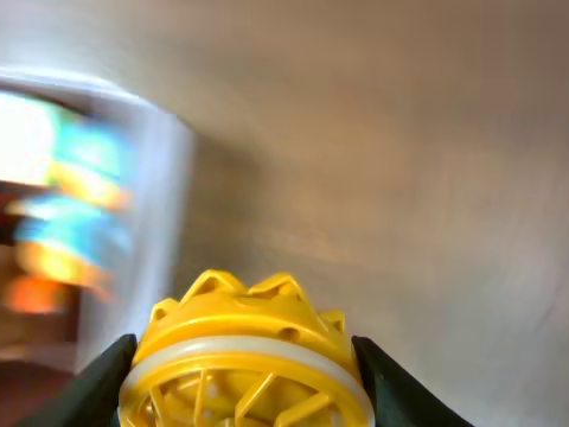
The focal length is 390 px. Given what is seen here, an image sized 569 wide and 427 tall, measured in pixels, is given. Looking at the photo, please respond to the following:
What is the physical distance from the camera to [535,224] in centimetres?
25.6

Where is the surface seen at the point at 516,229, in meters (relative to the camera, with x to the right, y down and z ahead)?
(0.146, 0.010, 0.256)

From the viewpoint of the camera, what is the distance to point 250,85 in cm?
25.3

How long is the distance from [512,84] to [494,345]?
166 millimetres

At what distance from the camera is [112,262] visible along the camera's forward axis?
23.4 centimetres

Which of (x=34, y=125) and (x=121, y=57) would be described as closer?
(x=34, y=125)

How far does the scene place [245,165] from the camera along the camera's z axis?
0.256m

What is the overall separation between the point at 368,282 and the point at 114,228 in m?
0.167

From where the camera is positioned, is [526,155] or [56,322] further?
[526,155]

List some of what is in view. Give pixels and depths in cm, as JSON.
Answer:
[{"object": "ridged yellow toy", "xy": [243, 349], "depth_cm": 7.0}]

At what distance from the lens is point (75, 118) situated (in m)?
0.216

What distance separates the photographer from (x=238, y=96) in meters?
0.253

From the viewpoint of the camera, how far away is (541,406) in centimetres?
26.2

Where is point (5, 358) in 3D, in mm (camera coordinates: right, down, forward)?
(-167, 87, 214)

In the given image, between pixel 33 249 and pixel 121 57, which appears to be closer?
pixel 33 249

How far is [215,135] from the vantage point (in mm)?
255

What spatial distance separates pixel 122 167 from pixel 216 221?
0.228 ft

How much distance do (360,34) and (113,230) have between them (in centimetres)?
20.0
